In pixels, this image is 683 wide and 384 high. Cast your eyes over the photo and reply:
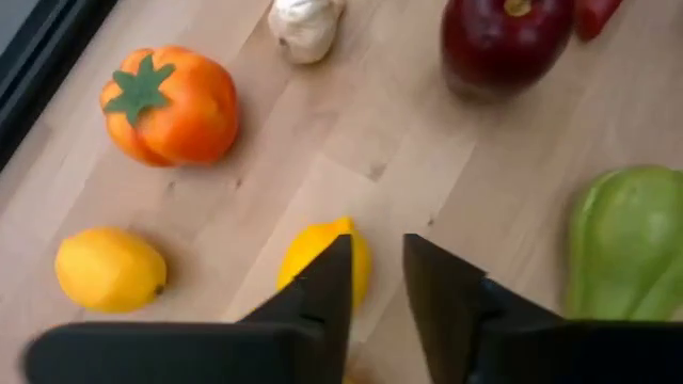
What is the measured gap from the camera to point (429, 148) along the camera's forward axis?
246 millimetres

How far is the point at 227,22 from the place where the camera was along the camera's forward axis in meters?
0.268

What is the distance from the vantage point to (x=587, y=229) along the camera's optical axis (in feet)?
0.643

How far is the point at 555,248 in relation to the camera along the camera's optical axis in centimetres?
23.3

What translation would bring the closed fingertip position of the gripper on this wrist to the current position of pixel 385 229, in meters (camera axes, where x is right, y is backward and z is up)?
(0.019, -0.132, -0.005)

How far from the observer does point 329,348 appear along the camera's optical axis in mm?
65

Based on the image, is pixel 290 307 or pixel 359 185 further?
pixel 359 185

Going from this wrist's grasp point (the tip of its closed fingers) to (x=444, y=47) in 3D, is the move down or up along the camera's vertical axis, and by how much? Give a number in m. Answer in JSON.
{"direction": "up", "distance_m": 0.104}

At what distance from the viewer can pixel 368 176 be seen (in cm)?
24.6

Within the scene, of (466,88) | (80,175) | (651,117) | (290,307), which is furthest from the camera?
(80,175)

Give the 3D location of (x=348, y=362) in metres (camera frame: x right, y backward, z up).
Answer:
(0.003, -0.232, -0.112)

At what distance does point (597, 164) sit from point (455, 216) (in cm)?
10.5

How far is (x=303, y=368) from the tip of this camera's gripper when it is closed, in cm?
6.4

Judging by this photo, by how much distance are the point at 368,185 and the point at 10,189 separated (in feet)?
0.898

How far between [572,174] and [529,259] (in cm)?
6.7

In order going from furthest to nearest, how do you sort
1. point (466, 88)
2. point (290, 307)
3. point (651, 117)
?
1. point (651, 117)
2. point (466, 88)
3. point (290, 307)

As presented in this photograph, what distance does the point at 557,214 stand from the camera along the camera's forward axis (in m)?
0.235

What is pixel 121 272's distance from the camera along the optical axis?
208 mm

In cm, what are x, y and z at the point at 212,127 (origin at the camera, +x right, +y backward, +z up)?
(-8.0, -21.1, 4.1)

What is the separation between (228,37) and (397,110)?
0.142 meters

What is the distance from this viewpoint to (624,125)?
24.0 cm

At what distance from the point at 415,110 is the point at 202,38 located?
174mm

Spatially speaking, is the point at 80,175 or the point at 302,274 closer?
the point at 302,274

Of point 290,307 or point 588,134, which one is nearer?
point 290,307

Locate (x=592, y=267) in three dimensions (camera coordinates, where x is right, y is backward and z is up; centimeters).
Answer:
(14.2, -19.5, -4.1)

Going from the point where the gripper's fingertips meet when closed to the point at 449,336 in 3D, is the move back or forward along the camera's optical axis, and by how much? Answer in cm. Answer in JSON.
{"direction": "back", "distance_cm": 3.9}

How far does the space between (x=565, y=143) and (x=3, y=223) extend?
417 mm
